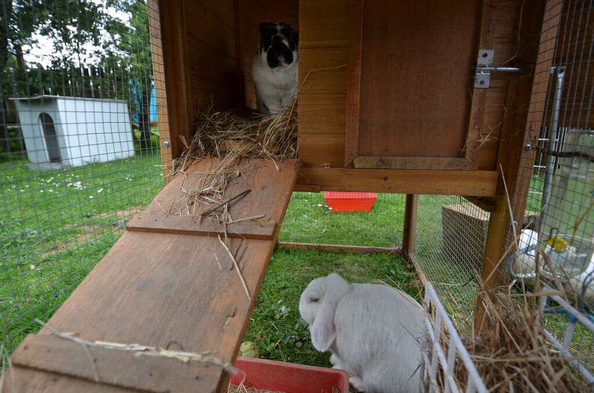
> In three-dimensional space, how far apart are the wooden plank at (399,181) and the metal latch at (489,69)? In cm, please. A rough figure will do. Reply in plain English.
The real-world distance between the wooden plank at (399,181) and the metal latch at (489,69) is approximately 36 cm.
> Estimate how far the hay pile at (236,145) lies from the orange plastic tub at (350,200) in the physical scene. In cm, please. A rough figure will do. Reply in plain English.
The orange plastic tub at (350,200) and the hay pile at (236,145) are 133 cm apart.
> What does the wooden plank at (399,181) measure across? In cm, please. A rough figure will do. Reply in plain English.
The true width of the wooden plank at (399,181) is 7 cm.
